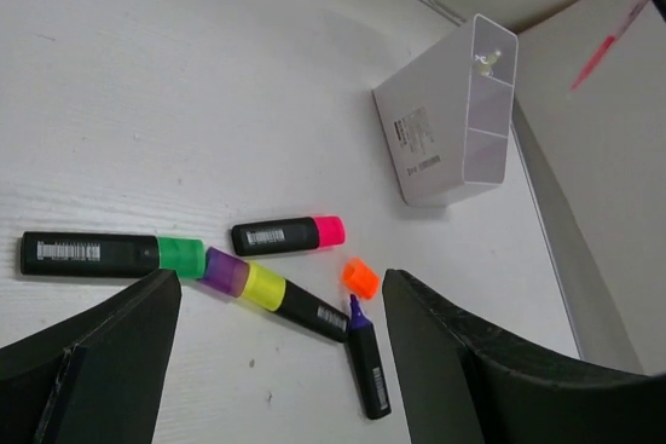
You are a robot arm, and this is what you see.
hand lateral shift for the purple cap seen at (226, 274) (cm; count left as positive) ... 4.2
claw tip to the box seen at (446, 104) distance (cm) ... 36.9
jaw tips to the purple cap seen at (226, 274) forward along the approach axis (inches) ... 3.7
